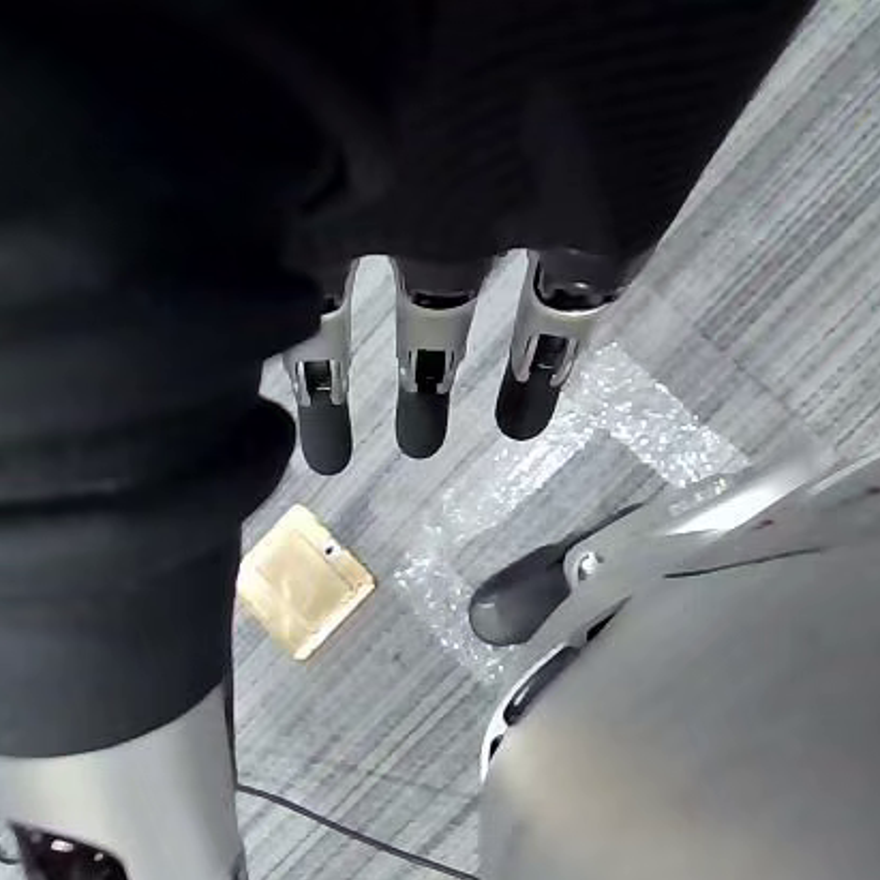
Q: To tow the black garment located at [31, 232] further from the centre of the photo, which side of it should the rope be tied to, left or right?
A: Left.
Q: Suppose a camera move to centre the brass floor plate located at [302, 581] is too large. Which side of centre will the brass floor plate located at [302, 581] end up on, left or right?
A: Right.
